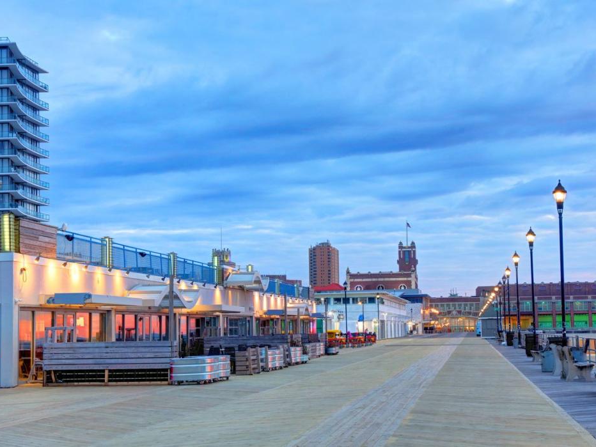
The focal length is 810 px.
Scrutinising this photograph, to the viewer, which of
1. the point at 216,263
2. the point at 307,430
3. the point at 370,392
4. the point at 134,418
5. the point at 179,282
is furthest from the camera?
the point at 216,263

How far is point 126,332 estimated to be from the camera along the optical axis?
1219 inches

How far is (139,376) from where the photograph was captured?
22.5 m

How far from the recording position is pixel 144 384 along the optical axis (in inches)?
881

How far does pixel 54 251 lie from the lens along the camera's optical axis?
82.9 feet

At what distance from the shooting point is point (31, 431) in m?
13.1

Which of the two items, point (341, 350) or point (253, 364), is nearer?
point (253, 364)

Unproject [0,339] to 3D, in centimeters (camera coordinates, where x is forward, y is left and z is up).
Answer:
(2261, 816, -318)

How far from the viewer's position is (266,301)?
52.4 meters

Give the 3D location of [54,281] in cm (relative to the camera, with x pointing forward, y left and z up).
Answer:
(2494, 738, -177)

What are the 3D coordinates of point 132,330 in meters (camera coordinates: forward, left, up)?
(31.66, 6.38, -4.16)

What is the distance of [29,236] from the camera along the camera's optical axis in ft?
78.0

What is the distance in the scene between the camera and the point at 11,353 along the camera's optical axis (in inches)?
889

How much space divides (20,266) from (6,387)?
10.8ft

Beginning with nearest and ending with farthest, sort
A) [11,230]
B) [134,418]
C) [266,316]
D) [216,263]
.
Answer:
[134,418] < [11,230] < [216,263] < [266,316]

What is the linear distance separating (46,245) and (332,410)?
13256 mm

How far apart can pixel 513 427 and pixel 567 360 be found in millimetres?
9974

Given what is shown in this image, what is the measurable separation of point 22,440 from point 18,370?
11.6 metres

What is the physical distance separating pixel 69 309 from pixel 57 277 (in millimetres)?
1551

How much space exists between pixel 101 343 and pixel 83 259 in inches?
234

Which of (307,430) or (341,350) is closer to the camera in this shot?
(307,430)

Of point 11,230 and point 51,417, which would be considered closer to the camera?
point 51,417

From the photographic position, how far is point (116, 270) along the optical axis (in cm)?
2975
